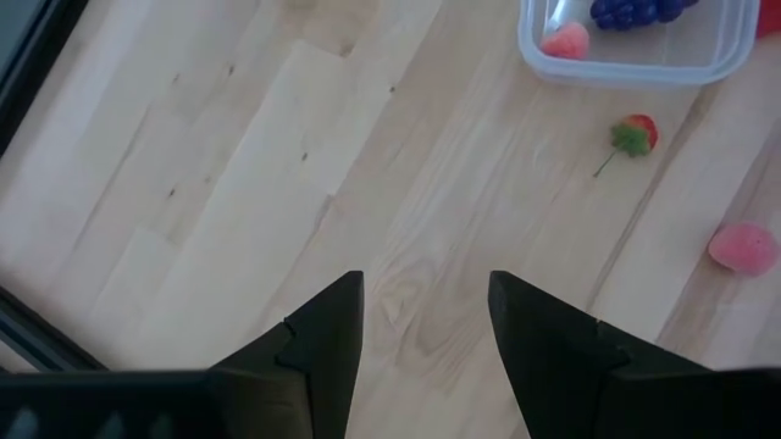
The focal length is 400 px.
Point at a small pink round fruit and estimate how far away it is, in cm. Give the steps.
Location: (745, 245)
Opposite edges: (734, 269), (756, 226)
Apparent size = √((756 − 734)² + (269 − 226)²) = 48 px
True size ≈ 2.8 cm
Distance from the camera = focal length × true size / apparent size = 400 × 2.8 / 48 = 23.3 cm
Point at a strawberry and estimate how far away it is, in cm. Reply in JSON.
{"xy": [636, 133], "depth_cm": 24.4}
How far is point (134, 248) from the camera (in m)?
0.323
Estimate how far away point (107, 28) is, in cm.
35.0
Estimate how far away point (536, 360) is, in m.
0.079
